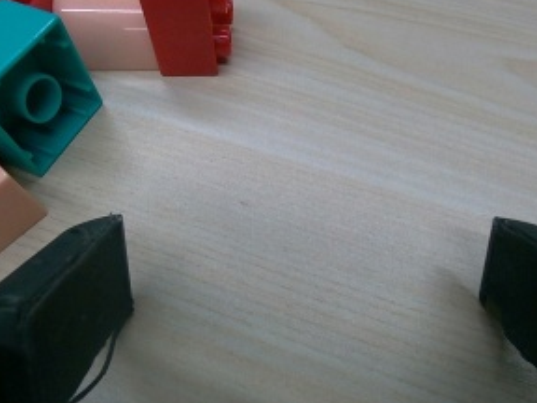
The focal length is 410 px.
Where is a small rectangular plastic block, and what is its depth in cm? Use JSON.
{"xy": [4, 79], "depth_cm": 9.8}
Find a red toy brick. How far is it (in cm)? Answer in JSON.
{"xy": [189, 8], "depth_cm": 11.4}
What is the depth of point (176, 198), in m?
0.11
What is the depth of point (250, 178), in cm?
11.8
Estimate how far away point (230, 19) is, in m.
0.13
